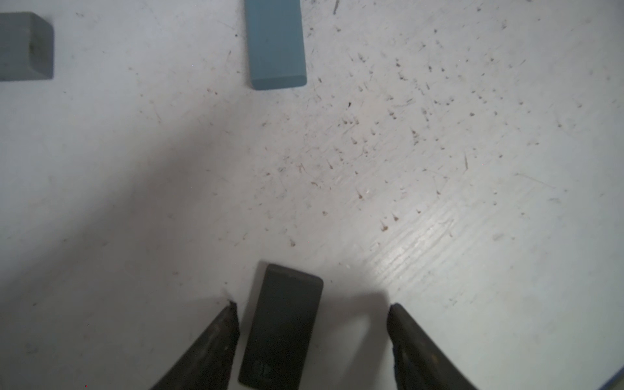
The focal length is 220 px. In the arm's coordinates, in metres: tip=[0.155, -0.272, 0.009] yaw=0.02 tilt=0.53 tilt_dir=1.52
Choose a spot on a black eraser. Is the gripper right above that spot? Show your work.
Black eraser: at (281, 328)
Spot straight below the gripper: (310, 314)
Gap right in the image ≈ -0.012 m
Gap up in the image ≈ -0.003 m
Image right, in the arm's axes = (cos(yaw), sin(yaw)) = (cos(0.02), sin(0.02)) = (1.000, 0.020)
Image up, in the arm's axes = (-sin(yaw), cos(yaw)) = (-0.020, 1.000)
Move = gap right × image right + gap up × image up = -0.012 × (1.000, 0.020) + (-0.003) × (-0.020, 1.000) = (-0.012, -0.003) m
Target = tip + move = (0.155, -0.272) + (-0.012, -0.003) = (0.143, -0.275) m
Distance to move = √((-0.012)² + (-0.003)²) = 0.012 m
Lined up (within 0.02 m)? 0.012 < 0.02, so yes
